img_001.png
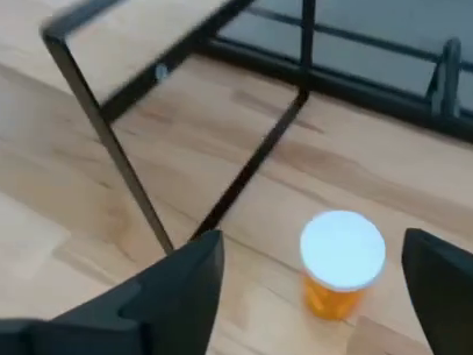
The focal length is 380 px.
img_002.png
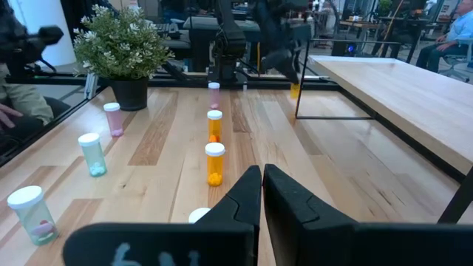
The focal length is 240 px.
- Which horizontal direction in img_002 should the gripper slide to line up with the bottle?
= left
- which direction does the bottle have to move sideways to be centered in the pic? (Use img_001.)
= left
